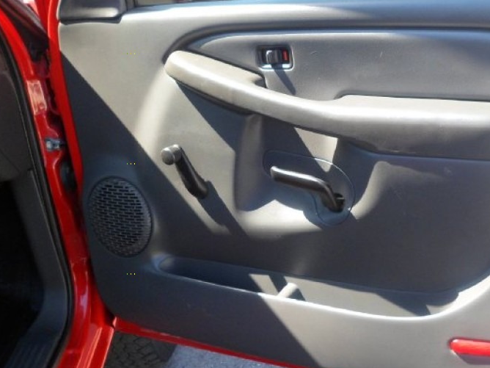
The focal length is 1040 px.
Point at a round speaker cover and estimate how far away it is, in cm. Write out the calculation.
Pixel: (119, 217)
Endpoints: (105, 178), (135, 254)
Size in the image = √((135 - 105)² + (254 - 178)²) = 82 px
Physical size ≈ 17.2 cm
Depth = focal length × physical size / size in the image = 1040 × 17.2 / 82 = 218.1 cm
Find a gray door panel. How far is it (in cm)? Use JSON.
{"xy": [356, 128], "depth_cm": 198.2}
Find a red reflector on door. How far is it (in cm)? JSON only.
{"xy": [487, 349], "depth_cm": 198.4}
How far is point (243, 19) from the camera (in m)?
2.063
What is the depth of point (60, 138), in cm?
222.7
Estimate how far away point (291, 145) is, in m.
2.086
